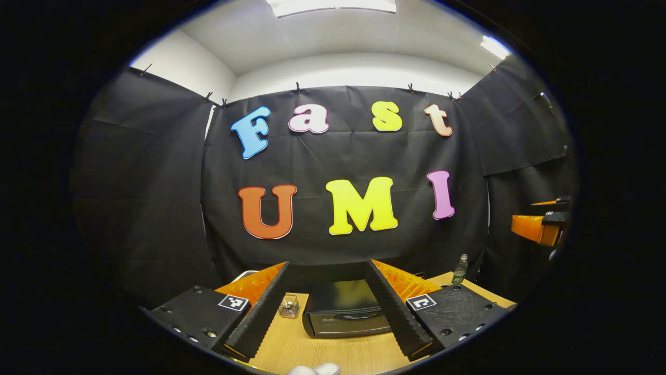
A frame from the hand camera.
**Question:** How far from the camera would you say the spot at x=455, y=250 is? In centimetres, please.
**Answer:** around 67.9 cm

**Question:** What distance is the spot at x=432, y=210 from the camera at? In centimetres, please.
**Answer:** around 70.1 cm

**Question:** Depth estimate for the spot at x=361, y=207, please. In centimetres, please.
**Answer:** around 73.7 cm

